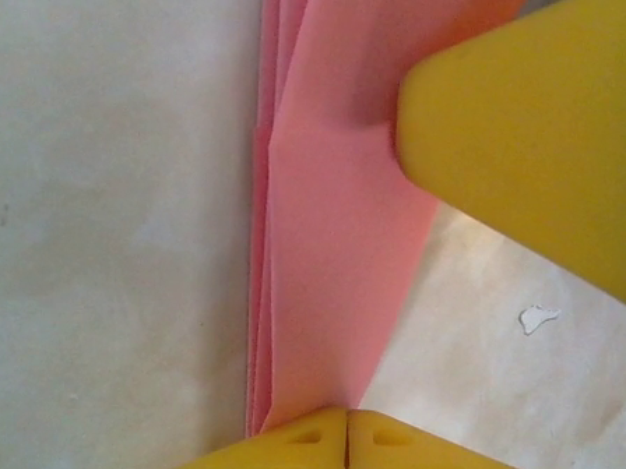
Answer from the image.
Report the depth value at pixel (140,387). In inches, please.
~2.9 inches
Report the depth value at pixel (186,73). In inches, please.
~2.7 inches
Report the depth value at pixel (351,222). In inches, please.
~3.3 inches
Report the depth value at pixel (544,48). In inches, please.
~2.1 inches
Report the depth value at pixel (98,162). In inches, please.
~2.5 inches
